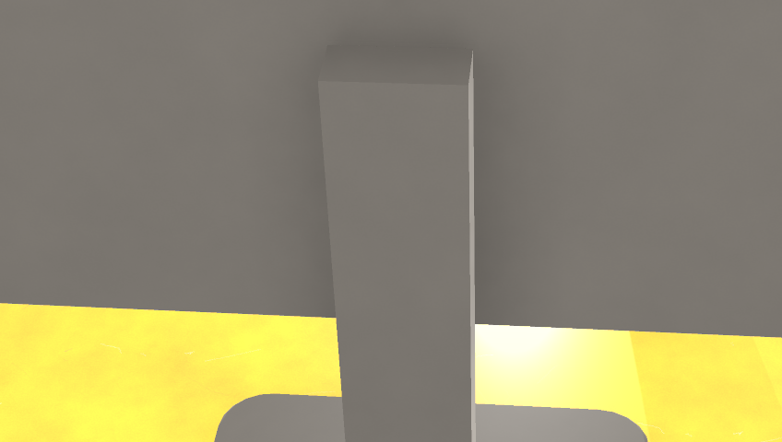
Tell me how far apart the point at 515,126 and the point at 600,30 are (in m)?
0.05

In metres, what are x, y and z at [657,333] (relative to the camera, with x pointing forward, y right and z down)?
(0.896, 0.146, 0.062)

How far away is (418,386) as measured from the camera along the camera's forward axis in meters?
0.68

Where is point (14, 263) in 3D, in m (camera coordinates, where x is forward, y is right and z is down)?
(0.702, -0.162, 0.018)

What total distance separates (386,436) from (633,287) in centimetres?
12.5

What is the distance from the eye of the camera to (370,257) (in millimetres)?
643

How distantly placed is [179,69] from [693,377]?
1.208 feet

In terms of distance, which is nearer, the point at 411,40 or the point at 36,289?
the point at 411,40

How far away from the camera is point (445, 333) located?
0.66 meters

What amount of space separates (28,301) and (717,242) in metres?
0.30

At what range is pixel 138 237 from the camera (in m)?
0.69

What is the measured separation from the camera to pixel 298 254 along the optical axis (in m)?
0.68

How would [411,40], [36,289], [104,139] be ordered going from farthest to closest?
[36,289] → [104,139] → [411,40]

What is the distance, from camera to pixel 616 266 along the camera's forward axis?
0.67 m

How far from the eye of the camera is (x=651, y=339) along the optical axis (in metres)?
0.89

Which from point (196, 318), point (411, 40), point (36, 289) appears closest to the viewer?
point (411, 40)

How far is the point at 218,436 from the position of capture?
2.727ft

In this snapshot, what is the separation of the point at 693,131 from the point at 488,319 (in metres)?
0.13

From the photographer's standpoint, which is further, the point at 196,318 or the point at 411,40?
the point at 196,318

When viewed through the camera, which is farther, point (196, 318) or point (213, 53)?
point (196, 318)

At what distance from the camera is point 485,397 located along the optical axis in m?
0.86

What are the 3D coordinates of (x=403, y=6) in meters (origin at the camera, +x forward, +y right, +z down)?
(0.602, 0.005, -0.079)

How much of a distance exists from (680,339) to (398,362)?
0.870 feet
